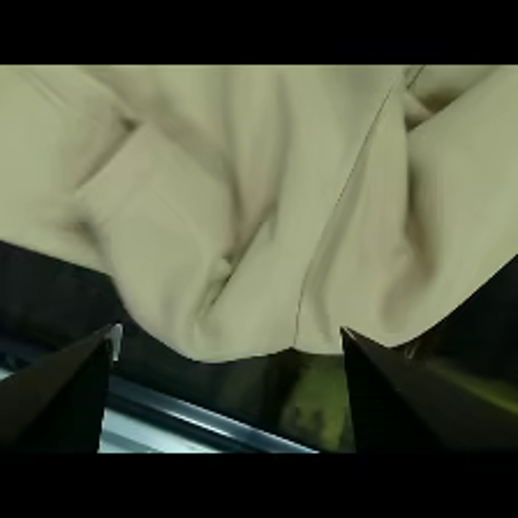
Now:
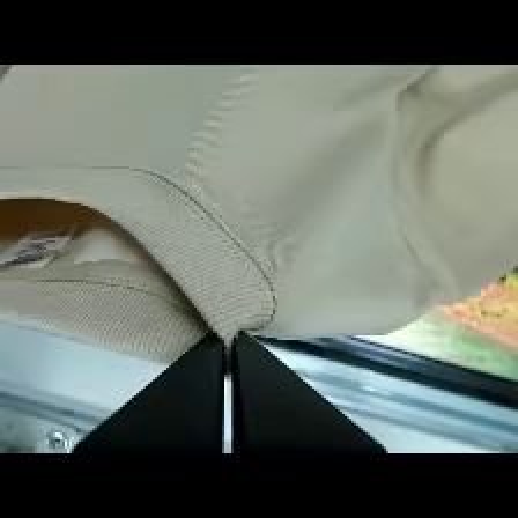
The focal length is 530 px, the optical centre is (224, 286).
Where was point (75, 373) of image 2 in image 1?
out of view
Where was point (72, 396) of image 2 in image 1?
out of view
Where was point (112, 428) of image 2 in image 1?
on the gripper
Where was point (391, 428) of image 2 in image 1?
out of view
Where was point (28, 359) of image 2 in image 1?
out of view
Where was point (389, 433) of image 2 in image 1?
out of view
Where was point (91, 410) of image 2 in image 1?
out of view
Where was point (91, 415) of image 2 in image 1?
out of view
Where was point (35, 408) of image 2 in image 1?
out of view
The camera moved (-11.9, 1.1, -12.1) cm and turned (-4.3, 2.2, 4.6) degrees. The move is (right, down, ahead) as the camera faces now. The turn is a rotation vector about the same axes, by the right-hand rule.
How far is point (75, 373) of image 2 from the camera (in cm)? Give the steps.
Match in image 1: out of view, so can't triangulate
Depth ≈ 51.5 cm
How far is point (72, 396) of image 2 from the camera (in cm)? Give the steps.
Match in image 1: out of view, so can't triangulate
Depth ≈ 51.4 cm
